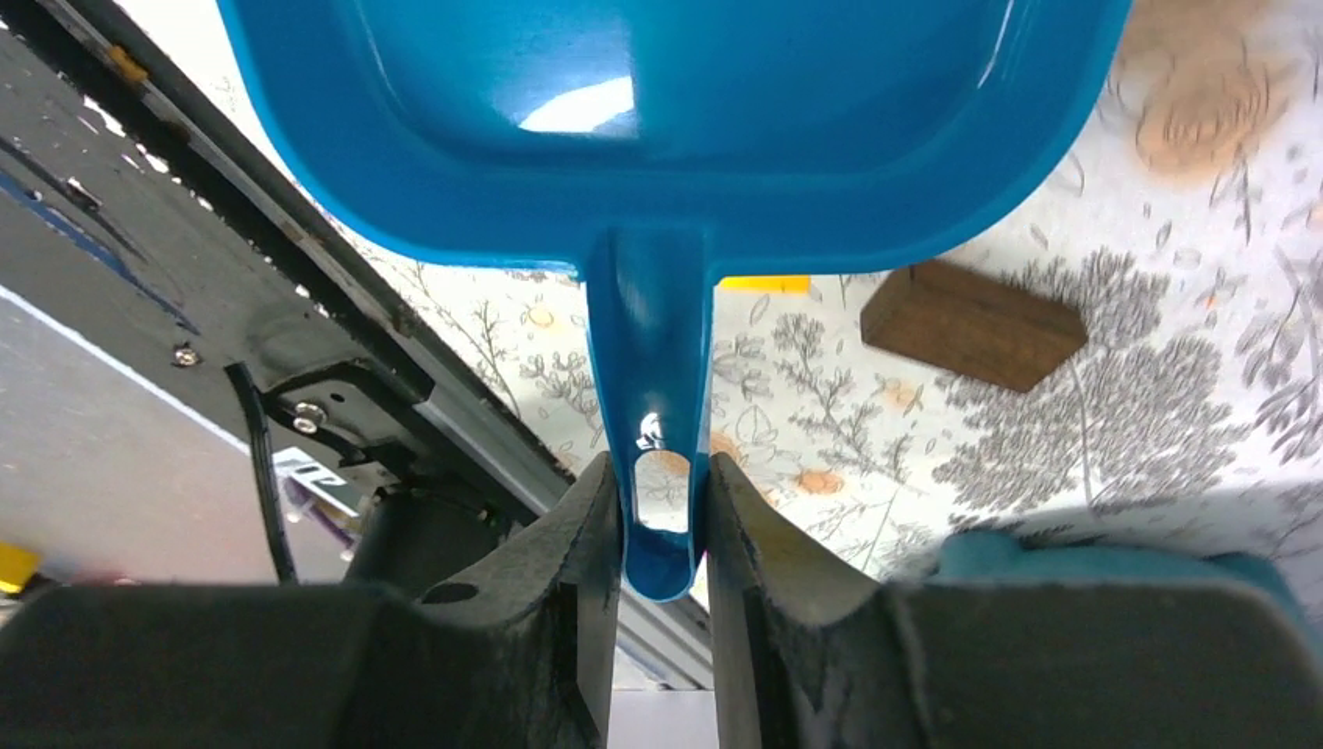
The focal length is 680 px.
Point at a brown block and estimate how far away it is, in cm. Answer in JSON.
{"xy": [971, 323], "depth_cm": 20.0}
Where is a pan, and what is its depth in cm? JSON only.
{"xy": [671, 94], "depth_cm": 11.0}
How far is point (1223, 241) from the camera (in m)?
0.184
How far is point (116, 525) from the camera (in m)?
0.450
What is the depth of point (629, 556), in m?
0.132
